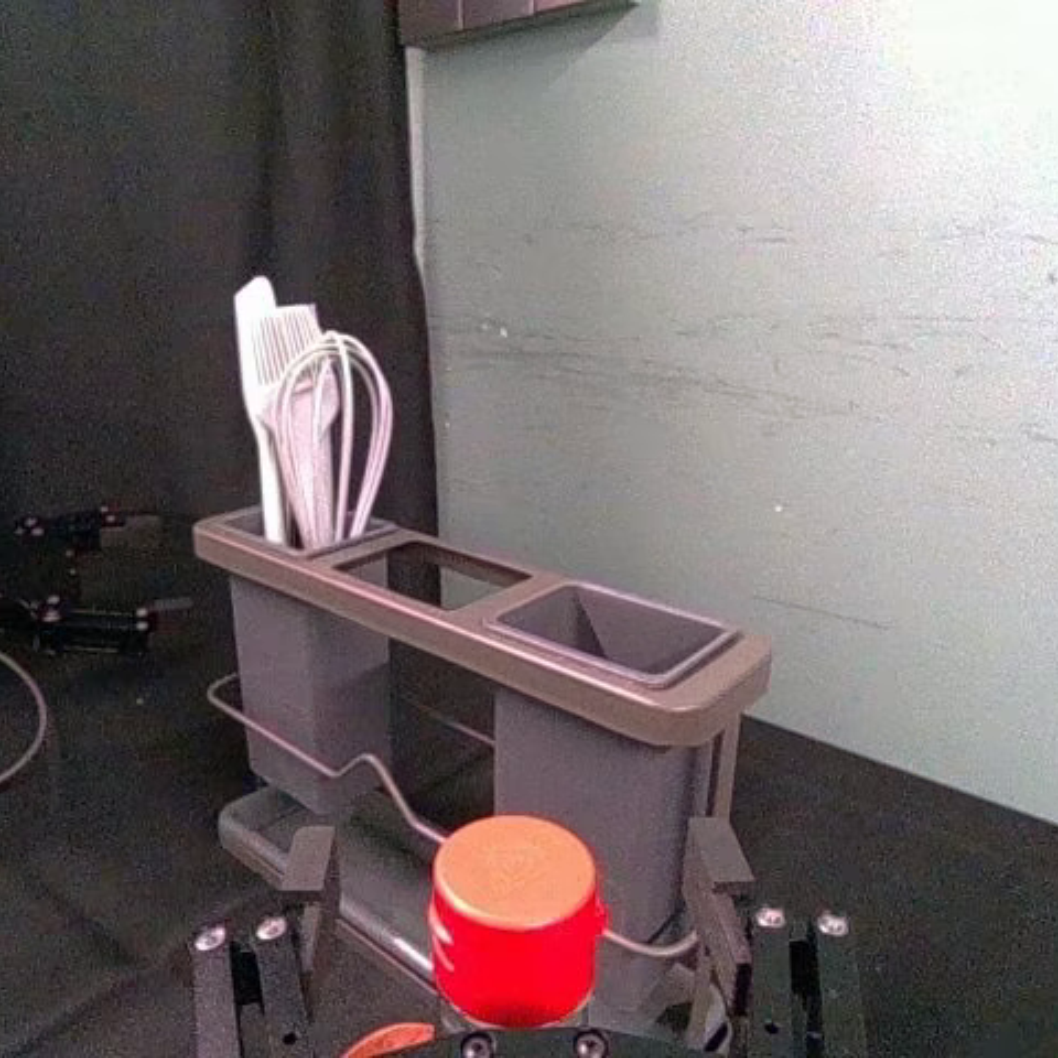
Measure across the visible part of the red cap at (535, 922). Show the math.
Real size ≈ 2.6 cm
Opposite edges: (428, 922), (605, 922)
Size in the image = 605 − 428 = 177 px
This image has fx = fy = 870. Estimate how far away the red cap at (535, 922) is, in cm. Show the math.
Distance from the camera = focal length × real size / size in the image = 870 × 2.6 / 177 = 12.8 cm
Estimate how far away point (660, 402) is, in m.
0.84
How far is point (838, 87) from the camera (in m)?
0.67
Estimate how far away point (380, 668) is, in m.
0.37
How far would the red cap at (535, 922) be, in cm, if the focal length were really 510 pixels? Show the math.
Distance from the camera = focal length × real size / size in the image = 510 × 2.6 / 177 = 7.5 cm
